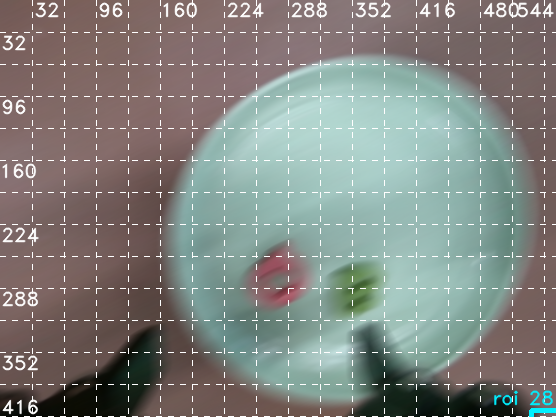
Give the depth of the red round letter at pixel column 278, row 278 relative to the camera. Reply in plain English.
About 207 mm.
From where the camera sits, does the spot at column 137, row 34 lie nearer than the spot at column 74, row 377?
Yes.
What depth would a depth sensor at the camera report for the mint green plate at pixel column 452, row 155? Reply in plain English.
The camera is 193 mm from the mint green plate at pixel column 452, row 155.
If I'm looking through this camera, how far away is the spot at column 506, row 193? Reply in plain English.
Depth: 187 mm.
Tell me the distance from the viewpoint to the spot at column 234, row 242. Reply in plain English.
Maybe 199 mm.
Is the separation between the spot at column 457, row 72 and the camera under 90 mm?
No.
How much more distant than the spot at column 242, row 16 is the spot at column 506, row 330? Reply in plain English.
Something like 60 mm.
